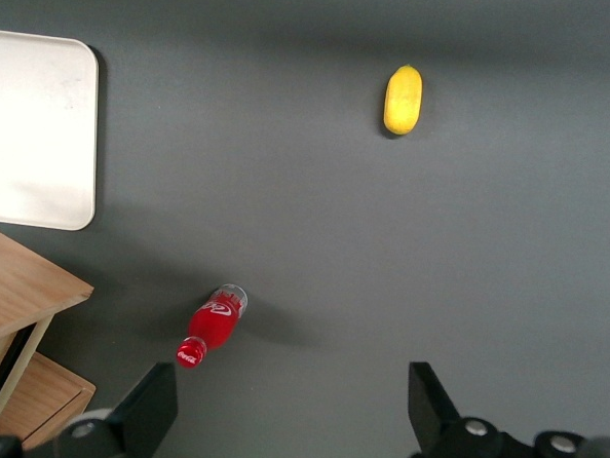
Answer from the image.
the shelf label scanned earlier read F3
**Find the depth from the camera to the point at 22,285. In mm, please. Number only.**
370

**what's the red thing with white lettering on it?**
it's a small plastic soda bottle.

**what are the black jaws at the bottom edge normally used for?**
gripping and picking things up

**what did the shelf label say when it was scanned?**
it said F3

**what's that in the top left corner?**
it's a flat, pale tray with rounded corners.

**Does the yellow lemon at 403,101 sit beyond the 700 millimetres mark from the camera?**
no

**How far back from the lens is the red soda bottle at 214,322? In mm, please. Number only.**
479

